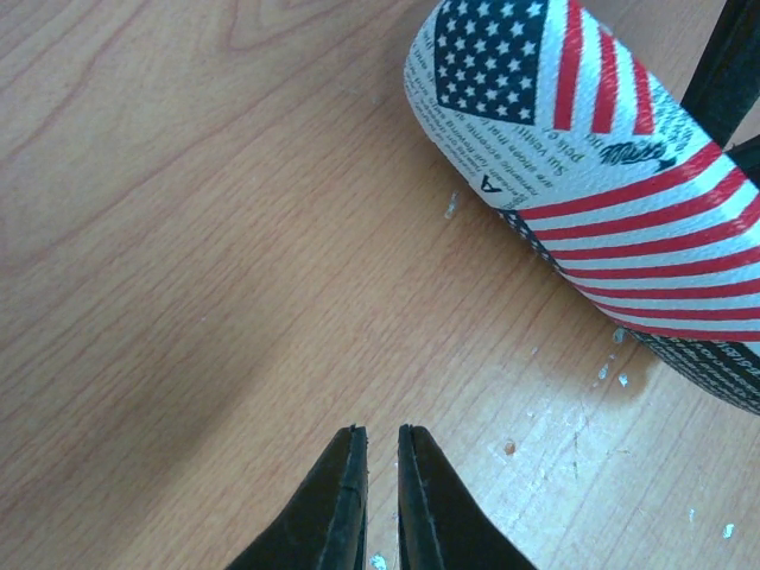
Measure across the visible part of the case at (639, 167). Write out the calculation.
Real size ≈ 5.2 cm
Opposite edges: (549, 261), (689, 116)
Size in the image = √((689 - 549)² + (261 - 116)²) = 202 px
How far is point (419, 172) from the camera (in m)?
0.159
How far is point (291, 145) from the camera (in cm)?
14.7
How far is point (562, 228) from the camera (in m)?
0.125
